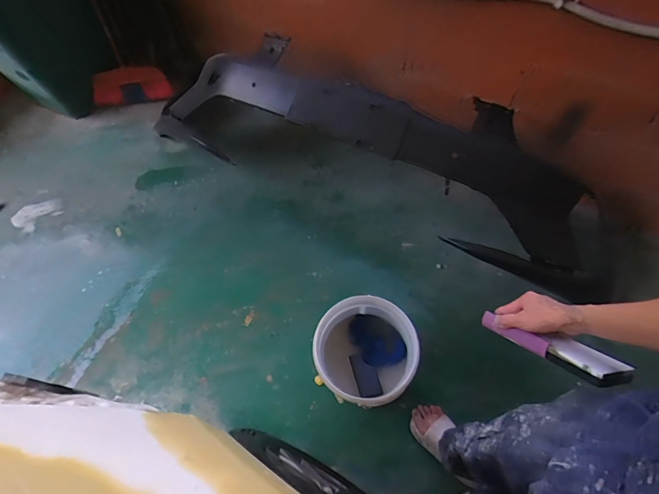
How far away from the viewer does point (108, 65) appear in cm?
174.7

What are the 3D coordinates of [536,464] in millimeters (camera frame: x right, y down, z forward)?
(323, 340, 606)

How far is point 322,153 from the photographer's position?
166.8 centimetres

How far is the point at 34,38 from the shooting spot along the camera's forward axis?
1578 mm

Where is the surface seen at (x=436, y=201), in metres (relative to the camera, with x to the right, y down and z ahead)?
(0.439, -0.189, 1.597)

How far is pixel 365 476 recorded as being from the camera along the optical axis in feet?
4.042

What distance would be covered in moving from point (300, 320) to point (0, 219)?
1.406 meters

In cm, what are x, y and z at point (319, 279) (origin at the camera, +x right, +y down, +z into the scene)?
(-3.8, 12.7, 149.7)

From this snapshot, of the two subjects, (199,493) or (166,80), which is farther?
(166,80)

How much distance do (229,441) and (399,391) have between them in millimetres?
512

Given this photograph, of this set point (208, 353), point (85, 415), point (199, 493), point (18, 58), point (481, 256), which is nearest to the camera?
point (199, 493)

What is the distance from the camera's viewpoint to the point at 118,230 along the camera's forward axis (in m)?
1.641

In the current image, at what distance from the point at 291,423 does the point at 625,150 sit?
55.92 inches

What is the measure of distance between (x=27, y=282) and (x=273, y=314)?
1000 millimetres

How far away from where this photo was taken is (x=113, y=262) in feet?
5.202

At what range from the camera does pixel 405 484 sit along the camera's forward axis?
47.80 inches

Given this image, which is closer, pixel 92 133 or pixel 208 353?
pixel 208 353

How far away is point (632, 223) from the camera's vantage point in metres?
1.423

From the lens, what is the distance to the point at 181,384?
1.380 metres

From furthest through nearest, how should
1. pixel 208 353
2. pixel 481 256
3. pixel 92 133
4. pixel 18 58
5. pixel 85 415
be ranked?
pixel 92 133, pixel 18 58, pixel 208 353, pixel 481 256, pixel 85 415

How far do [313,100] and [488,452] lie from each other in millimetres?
1023

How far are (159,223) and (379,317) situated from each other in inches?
39.10

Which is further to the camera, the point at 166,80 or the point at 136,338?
the point at 166,80
